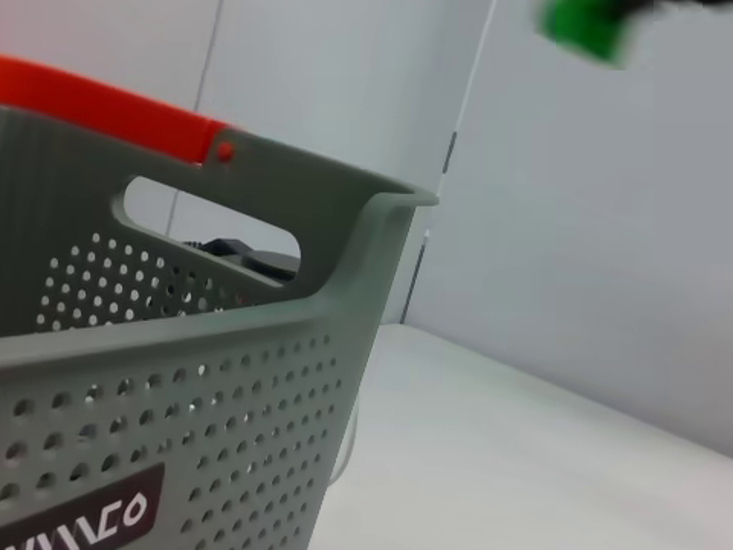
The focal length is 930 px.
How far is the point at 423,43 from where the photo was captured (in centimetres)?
83.7

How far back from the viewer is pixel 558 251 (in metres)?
0.91

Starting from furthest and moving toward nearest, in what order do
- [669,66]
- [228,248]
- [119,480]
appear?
[669,66]
[228,248]
[119,480]

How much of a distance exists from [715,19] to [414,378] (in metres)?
0.42

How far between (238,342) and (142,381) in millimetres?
40

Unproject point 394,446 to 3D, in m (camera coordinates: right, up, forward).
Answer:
(0.019, -0.118, 0.641)

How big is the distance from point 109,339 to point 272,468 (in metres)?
0.12

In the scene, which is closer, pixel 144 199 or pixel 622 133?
pixel 144 199

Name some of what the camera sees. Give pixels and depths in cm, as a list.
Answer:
- orange-red strip [57, 89]: 46.7 cm

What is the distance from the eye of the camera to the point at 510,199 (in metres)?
0.93

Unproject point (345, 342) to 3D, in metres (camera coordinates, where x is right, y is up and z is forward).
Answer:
(-0.008, -0.025, 0.341)

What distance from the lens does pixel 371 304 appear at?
13.75 inches

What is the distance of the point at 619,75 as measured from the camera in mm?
873

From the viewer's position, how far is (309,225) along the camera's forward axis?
0.41 meters

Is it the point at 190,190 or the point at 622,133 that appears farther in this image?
the point at 622,133

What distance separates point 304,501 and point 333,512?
172mm

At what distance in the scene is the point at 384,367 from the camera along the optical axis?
812 mm

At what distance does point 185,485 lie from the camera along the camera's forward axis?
0.27 metres
